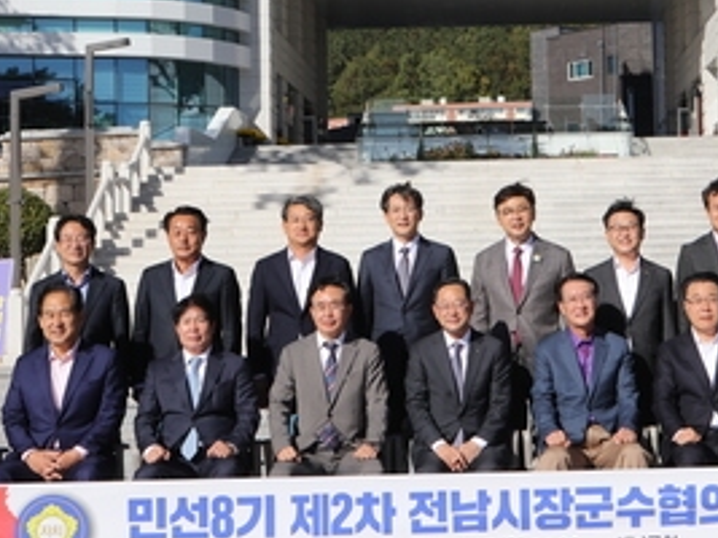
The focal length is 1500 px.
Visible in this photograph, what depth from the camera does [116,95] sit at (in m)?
39.2

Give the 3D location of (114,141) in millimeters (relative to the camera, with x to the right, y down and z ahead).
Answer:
(-5362, -2825, 33554)

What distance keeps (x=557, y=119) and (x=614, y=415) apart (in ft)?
90.8

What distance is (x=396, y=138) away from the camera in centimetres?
3483

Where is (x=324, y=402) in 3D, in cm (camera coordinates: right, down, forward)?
(-18, 69, 793)

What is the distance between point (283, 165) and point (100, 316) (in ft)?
84.4

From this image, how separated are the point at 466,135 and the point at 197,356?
1083 inches

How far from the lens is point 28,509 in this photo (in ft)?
23.6

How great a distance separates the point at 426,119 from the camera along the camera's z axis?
35.6 metres

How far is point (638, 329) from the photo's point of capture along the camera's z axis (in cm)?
851

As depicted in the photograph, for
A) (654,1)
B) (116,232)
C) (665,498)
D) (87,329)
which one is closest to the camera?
(665,498)

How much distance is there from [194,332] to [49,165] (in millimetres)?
24578

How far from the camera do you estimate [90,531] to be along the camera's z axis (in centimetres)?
720

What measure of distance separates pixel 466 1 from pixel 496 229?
28.9 m

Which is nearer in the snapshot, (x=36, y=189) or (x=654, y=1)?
(x=36, y=189)

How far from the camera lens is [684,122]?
1935 inches

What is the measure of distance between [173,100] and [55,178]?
27.5ft

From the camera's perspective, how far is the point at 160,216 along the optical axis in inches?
1098

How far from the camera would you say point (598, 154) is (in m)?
33.8

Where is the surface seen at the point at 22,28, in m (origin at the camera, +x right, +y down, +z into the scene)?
(-8.63, -6.21, 39.26)

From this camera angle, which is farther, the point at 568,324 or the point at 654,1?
the point at 654,1

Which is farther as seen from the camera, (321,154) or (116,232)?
(321,154)

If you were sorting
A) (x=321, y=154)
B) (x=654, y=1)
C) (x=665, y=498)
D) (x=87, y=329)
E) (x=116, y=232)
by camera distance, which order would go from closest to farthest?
(x=665, y=498) < (x=87, y=329) < (x=116, y=232) < (x=321, y=154) < (x=654, y=1)
